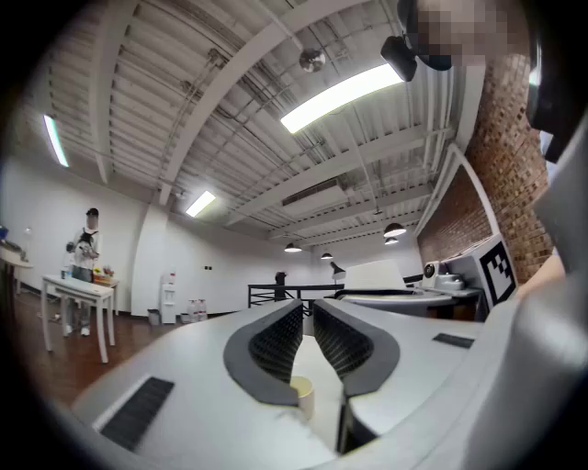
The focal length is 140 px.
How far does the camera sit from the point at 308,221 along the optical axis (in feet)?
13.95

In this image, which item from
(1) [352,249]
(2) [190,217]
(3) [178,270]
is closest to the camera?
(3) [178,270]

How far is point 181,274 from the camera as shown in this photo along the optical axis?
2484mm

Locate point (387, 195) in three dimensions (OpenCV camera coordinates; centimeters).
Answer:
(211.5, -87.8, 313.1)

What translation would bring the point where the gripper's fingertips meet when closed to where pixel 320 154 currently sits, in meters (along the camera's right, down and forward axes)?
(0.258, -1.256, 1.905)

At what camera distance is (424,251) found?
13.408 ft

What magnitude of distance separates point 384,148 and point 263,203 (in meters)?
2.41

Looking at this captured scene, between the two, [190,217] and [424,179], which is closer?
[424,179]

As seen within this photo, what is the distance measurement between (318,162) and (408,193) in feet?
7.98

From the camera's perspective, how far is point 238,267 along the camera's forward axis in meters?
3.81

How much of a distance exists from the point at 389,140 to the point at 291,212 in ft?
7.73

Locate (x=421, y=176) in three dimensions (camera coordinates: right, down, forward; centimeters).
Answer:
(261.4, -120.1, 240.1)

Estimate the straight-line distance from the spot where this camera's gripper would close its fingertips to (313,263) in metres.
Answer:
5.72

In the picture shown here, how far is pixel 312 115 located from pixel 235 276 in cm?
410.2

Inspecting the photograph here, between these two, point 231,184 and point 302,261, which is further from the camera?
point 302,261

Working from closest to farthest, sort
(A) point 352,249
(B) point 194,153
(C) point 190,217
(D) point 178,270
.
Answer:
(B) point 194,153 < (D) point 178,270 < (C) point 190,217 < (A) point 352,249

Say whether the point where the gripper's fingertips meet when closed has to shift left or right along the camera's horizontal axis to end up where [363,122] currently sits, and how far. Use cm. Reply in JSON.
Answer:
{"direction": "right", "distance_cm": 78.5}

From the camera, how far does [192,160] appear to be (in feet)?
5.85

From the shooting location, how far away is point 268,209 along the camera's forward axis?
142.74 inches

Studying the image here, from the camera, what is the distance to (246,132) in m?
1.55

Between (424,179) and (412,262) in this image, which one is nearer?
(424,179)

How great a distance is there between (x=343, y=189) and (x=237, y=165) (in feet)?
6.33

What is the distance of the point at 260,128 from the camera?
4.966 ft

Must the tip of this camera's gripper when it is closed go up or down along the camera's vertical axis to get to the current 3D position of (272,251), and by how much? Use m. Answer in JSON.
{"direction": "down", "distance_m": 0.715}

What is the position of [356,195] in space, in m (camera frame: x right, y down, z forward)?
(1.289, -0.838, 3.157)

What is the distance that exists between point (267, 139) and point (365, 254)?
4925mm

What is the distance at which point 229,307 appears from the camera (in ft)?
10.67
